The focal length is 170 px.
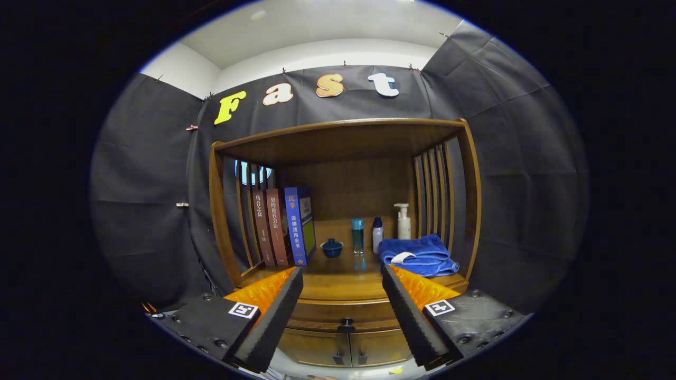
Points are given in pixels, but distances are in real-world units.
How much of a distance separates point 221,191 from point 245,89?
2.107 meters

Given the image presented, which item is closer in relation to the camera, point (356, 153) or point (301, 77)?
point (356, 153)

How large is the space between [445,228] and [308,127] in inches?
18.60

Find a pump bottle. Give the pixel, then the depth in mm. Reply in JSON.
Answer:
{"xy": [403, 222], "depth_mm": 572}

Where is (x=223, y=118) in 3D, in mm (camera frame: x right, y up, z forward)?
(-1381, 1041, 1443)

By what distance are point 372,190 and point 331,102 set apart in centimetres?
129.3

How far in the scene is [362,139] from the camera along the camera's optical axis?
38.3cm

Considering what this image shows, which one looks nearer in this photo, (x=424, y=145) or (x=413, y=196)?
(x=424, y=145)

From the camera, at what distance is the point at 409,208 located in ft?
2.211

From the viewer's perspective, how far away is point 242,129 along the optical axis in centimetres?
144.4

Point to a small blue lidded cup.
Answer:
[332,247]

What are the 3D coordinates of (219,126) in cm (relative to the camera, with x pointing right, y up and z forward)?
(-138.1, 91.2, 142.8)

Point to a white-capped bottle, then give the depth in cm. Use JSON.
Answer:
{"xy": [376, 235], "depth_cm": 56.4}

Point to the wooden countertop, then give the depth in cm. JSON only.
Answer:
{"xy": [338, 285], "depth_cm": 36.1}

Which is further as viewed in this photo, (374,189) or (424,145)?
(374,189)

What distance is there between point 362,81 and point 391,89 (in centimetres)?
33.3

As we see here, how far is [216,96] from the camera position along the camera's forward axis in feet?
4.768

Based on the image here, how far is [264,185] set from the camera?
0.534m

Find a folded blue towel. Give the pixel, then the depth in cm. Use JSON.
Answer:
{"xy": [420, 256], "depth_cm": 34.9}

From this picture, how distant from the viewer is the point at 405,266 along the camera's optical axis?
331mm

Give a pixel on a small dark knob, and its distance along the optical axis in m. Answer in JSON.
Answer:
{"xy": [346, 322], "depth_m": 0.271}

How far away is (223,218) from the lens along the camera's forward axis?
12.92 inches

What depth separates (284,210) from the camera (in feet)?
1.649
